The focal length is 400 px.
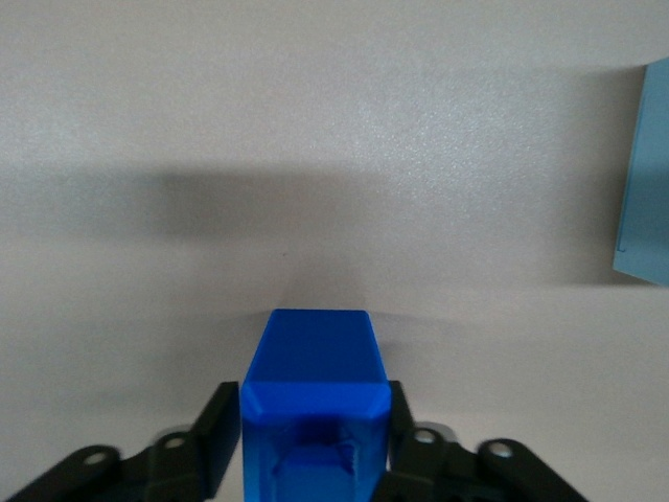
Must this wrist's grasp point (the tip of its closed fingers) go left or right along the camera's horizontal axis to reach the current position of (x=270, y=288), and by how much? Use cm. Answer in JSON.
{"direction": "left", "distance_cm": 2.2}

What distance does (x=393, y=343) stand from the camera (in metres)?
0.192

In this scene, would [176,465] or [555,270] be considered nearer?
[176,465]

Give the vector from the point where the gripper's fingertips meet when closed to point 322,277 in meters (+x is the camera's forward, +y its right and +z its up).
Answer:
(0.030, 0.002, 0.041)

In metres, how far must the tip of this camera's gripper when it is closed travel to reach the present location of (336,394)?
0.035

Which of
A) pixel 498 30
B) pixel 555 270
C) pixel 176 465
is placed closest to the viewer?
pixel 176 465

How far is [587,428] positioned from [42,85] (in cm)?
30.0

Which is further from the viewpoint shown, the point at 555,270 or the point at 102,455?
the point at 555,270

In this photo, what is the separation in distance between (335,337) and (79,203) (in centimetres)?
12.6

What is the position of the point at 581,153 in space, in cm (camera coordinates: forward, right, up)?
(17.8, 10.8, 4.4)

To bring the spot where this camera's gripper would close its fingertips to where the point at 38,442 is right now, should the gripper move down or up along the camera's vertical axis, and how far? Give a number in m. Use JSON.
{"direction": "down", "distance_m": 0.041}

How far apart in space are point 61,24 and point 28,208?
7.8 cm

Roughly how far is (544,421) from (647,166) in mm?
130

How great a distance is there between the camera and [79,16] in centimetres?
16.1

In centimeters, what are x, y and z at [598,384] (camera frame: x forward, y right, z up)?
(20.0, 13.0, -6.6)

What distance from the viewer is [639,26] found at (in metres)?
0.169

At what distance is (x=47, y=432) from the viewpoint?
0.195 meters

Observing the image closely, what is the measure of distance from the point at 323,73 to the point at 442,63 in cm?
5.0

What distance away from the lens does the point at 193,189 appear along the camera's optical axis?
0.176m

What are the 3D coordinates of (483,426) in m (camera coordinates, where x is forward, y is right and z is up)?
(0.202, 0.073, -0.088)

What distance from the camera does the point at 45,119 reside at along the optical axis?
16.8 centimetres

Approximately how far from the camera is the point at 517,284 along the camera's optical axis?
0.618 feet

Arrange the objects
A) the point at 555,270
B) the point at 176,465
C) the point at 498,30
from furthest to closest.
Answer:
the point at 555,270 > the point at 498,30 > the point at 176,465

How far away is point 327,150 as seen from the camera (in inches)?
6.86

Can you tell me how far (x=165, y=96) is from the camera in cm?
16.8

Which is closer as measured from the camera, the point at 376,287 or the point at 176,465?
the point at 176,465

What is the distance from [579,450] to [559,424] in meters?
0.020
